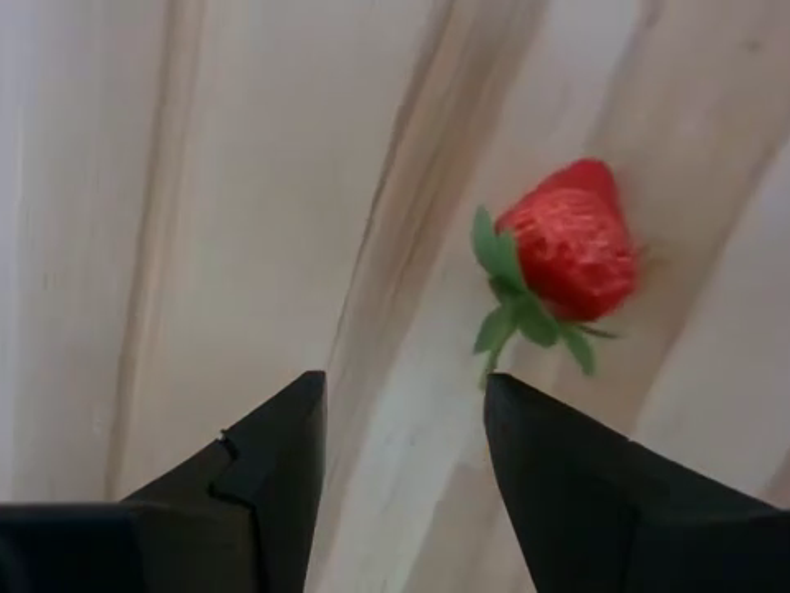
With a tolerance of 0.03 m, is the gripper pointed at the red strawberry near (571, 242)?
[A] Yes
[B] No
[B]
